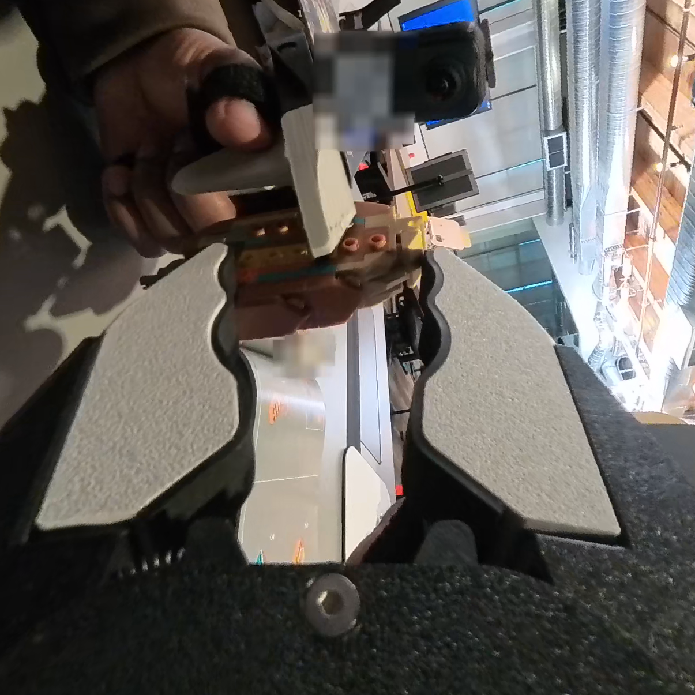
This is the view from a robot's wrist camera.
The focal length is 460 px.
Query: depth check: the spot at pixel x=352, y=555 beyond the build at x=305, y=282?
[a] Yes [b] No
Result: [a]
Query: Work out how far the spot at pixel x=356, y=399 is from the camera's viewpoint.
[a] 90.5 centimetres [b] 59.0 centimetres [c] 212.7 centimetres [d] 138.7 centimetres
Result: [b]
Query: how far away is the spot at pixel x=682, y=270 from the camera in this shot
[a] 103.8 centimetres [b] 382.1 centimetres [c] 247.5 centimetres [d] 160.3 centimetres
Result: [b]
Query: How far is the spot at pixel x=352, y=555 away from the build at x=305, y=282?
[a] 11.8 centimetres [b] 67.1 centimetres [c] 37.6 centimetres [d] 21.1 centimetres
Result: [c]
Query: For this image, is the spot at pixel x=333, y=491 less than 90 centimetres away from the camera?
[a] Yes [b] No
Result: [a]
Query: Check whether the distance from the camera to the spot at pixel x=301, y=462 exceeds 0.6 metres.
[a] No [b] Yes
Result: [a]
